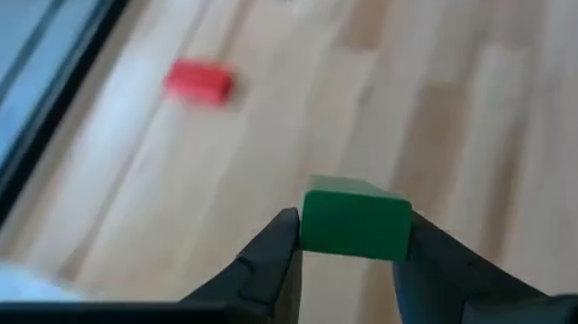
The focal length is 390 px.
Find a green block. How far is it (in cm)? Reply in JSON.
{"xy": [358, 221], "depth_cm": 8.6}
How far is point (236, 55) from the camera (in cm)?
37.0
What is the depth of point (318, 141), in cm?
32.4
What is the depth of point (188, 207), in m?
0.32
